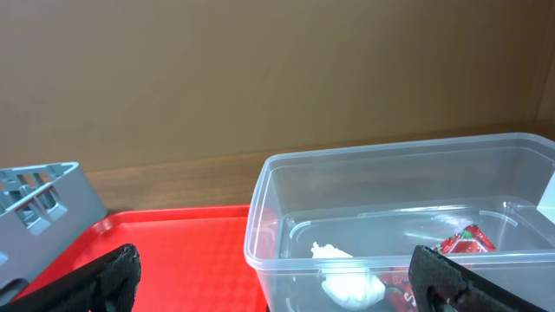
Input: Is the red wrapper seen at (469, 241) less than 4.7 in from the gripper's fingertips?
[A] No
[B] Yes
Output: A
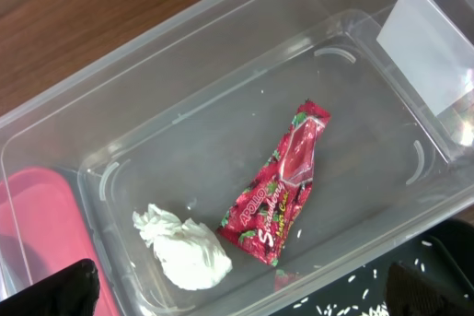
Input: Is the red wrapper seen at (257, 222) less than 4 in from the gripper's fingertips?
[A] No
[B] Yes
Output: A
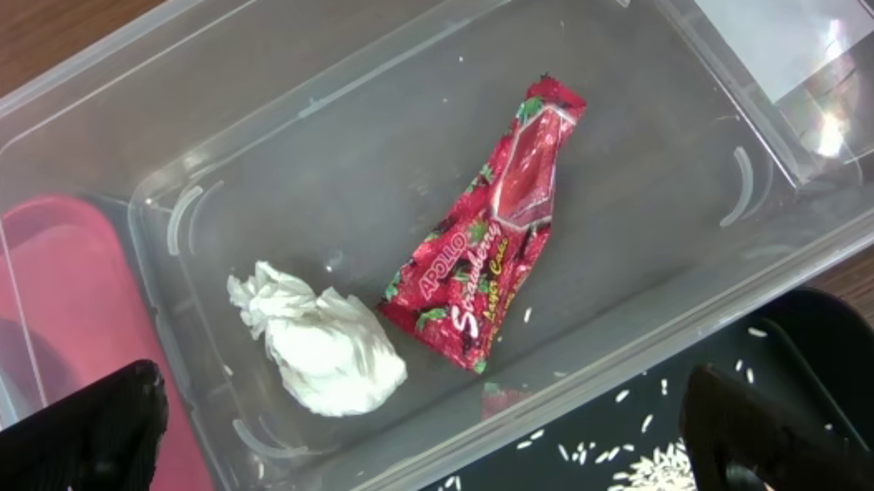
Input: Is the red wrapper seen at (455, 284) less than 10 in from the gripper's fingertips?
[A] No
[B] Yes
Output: B
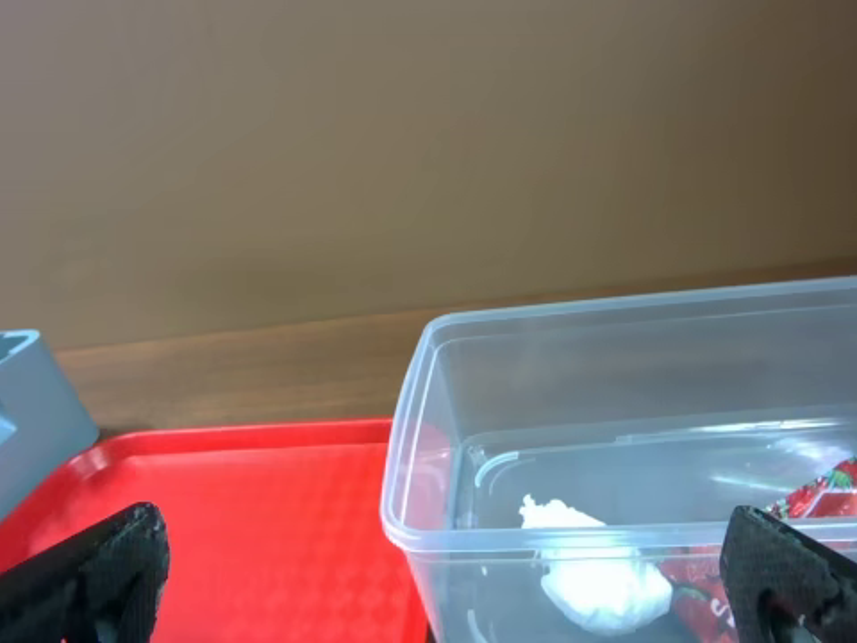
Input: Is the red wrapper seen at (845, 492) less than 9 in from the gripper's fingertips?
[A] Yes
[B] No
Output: B
